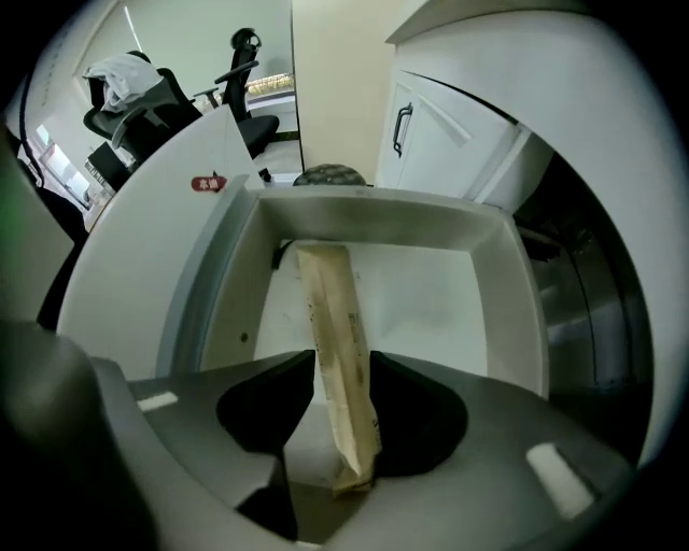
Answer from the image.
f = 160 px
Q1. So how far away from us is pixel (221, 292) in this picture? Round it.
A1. About 9 cm.

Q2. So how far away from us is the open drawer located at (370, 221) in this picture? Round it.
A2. About 14 cm.

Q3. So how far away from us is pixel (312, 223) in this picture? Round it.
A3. About 15 cm.

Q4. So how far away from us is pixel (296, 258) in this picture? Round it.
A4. About 16 cm.

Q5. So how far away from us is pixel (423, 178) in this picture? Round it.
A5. About 23 cm.

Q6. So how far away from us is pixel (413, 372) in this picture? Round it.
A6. About 6 cm.

